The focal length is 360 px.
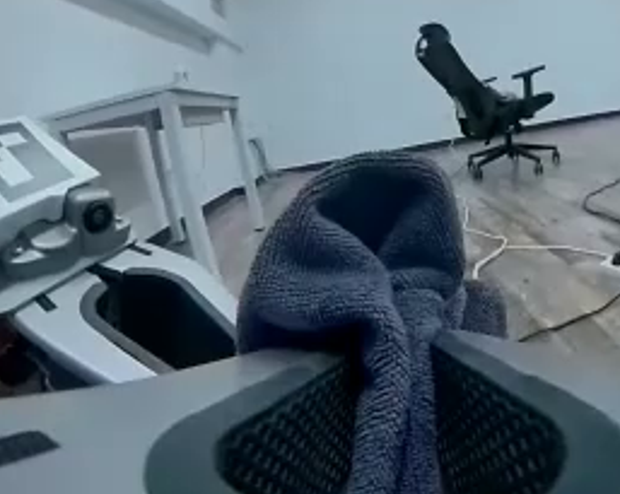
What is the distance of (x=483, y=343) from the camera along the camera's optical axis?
0.093 metres

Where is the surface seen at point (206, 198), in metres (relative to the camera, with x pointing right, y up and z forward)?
(-0.833, 0.364, 2.955)

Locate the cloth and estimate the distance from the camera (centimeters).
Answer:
[370, 263], 10.1 centimeters

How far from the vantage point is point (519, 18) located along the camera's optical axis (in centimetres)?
279.0

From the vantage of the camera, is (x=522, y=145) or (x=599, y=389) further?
(x=522, y=145)

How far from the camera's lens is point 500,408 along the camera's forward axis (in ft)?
0.240

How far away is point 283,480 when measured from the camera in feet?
0.274

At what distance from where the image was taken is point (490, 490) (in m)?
0.077

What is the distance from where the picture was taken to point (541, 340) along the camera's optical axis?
0.708m

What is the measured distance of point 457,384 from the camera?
0.294 feet

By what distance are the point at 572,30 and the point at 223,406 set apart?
4.394 m

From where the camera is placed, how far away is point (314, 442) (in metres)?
0.092

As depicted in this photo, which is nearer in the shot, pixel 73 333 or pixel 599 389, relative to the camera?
pixel 599 389

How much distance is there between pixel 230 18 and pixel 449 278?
3886 mm

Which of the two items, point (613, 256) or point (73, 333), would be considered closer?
point (73, 333)

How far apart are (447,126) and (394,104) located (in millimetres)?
597

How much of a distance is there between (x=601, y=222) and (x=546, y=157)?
4.389ft

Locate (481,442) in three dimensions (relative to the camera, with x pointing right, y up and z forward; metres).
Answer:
(0.038, -0.049, 0.081)
